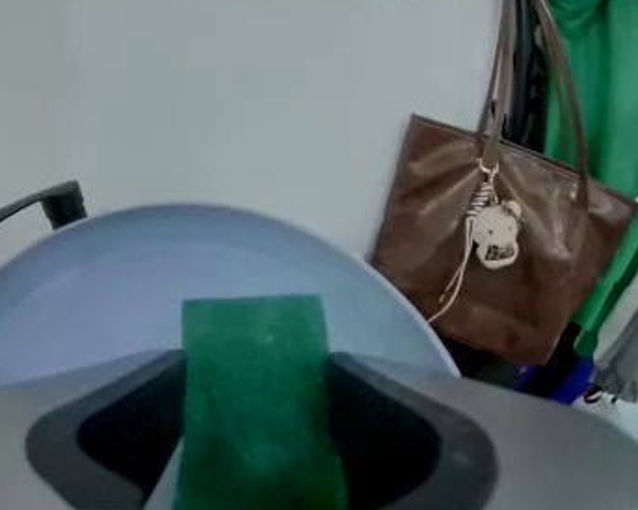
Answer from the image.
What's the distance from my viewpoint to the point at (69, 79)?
20.4 cm.
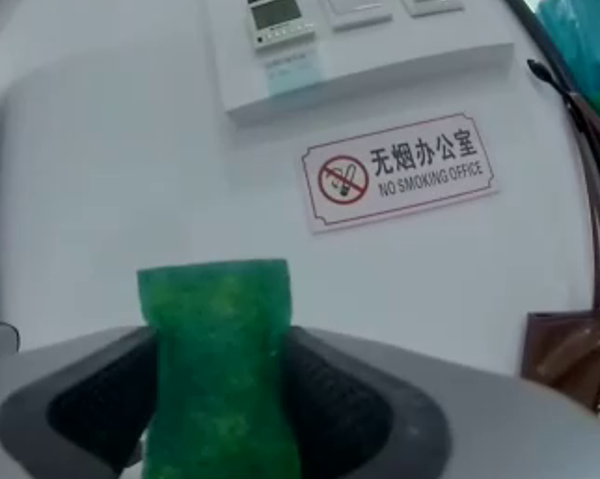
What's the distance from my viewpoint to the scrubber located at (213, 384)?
10.4 cm.
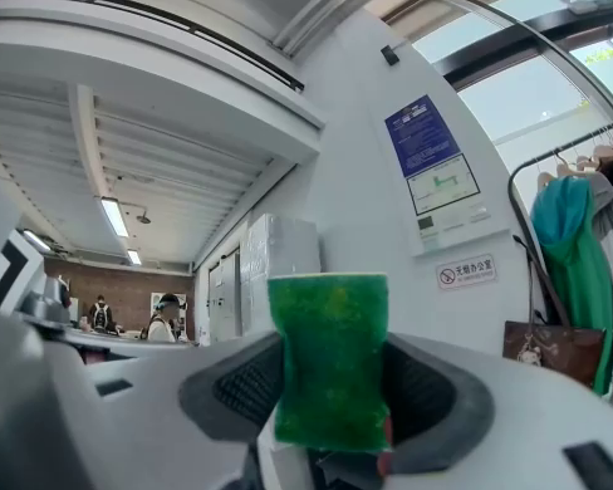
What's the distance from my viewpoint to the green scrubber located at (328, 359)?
8.8 cm.
